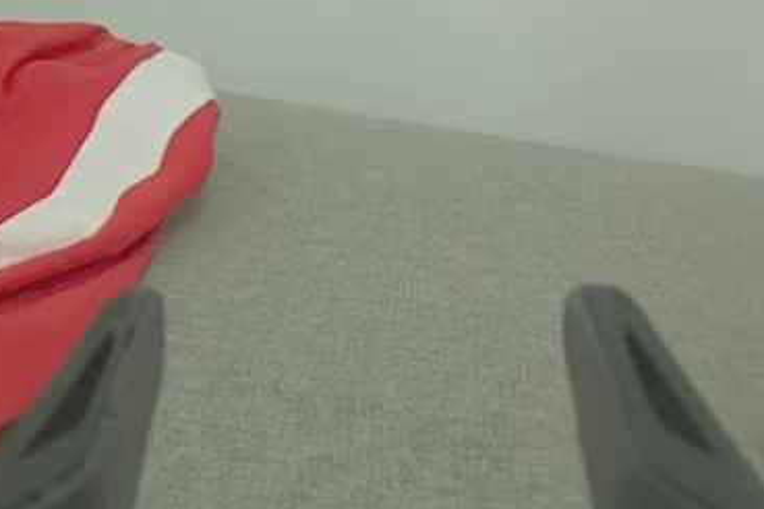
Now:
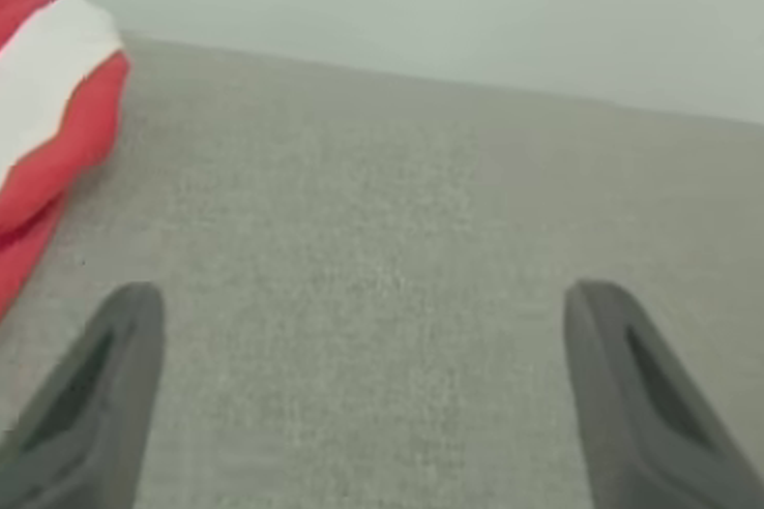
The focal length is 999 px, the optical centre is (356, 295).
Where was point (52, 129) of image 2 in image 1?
[154, 166]
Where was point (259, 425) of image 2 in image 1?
[334, 421]
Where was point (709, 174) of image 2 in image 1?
[742, 224]
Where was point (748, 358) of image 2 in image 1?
out of view
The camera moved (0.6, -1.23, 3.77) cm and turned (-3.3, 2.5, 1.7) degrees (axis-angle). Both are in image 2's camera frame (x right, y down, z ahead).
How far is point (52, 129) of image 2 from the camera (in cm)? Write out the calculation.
Same point in image 1: (154, 166)
Lens distortion: small
Corrected for the turn = (154, 166) rotated by (3.3, -2.5, -1.7) degrees = (101, 112)
Parallax in x = 101 - 52 = 49 px
Pixels from centre = 101 - 356 = -255 px
Depth = (focal length * move right - pixels from centre * move ahead) / parallax = (999 * 0.6 - (-255) * 3.77) / 49 = (599.4 - (-961.35)) / 49 = 1560.75 / 49 = 31.9 cm
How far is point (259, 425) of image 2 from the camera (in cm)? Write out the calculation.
Same point in image 1: (334, 421)
Lens distortion: small
Corrected for the turn = (334, 421) rotated by (3.3, -2.5, -1.7) degrees = (293, 364)
Parallax in y = 364 - 425 = -61 px
Pixels from centre = 364 - 295 = 69 px
Depth = (focal length * move down - pixels from centre * move ahead) / parallax = (999 * (-1.23) - 69 * 3.77) / (-61) = (-1228.77 - 260.13) / (-61) = -1488.9 / (-61) = 24.4 cm
